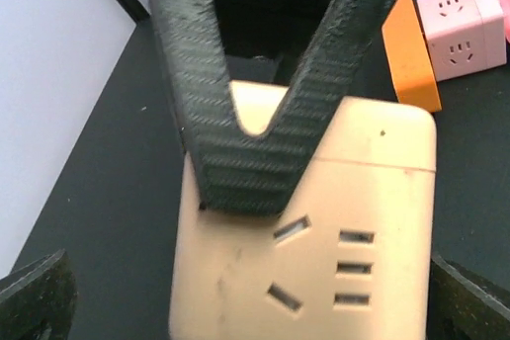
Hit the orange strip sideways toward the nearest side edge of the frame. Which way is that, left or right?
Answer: Right.
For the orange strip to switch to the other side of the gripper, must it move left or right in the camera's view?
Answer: Left.
